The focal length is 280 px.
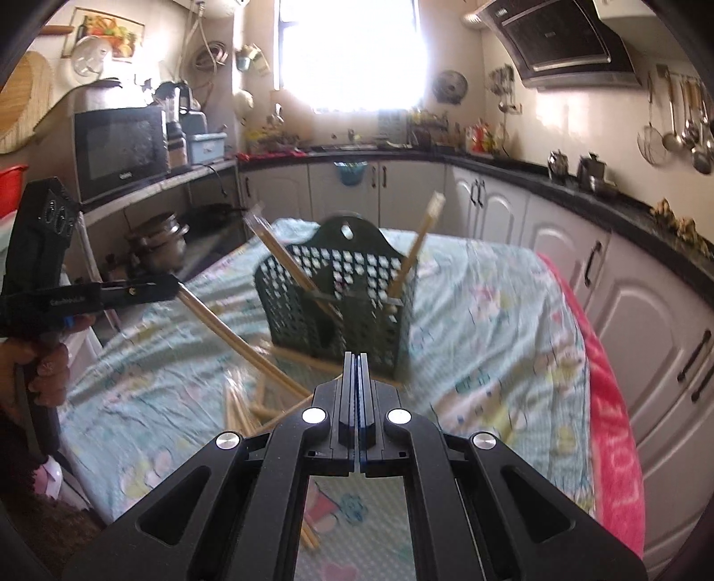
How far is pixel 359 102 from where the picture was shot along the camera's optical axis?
5.732 feet

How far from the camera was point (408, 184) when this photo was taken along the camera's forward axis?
1540mm

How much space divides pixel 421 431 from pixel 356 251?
26.8 cm

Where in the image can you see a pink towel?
(612, 424)

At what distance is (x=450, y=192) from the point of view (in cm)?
148.5

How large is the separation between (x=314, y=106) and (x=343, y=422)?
2.26 metres

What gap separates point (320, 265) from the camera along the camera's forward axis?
353 mm

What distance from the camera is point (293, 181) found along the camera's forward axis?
1494 millimetres

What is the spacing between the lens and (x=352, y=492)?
0.629 ft

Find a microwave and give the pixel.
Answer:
[120, 151]

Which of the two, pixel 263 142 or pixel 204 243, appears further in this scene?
pixel 263 142

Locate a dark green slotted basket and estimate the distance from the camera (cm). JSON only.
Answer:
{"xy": [357, 308], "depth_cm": 27.1}

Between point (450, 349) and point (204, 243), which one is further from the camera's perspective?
point (204, 243)

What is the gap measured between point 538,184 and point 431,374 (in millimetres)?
778

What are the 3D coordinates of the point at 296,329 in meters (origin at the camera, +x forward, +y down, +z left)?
(0.329, 0.043, 0.072)

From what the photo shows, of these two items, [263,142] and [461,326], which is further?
[263,142]

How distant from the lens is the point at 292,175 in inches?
58.20

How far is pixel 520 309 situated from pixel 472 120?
6.629ft

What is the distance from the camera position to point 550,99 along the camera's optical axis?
97.2 cm

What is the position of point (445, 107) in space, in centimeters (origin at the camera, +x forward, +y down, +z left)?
(169.7, -145.5, -70.9)
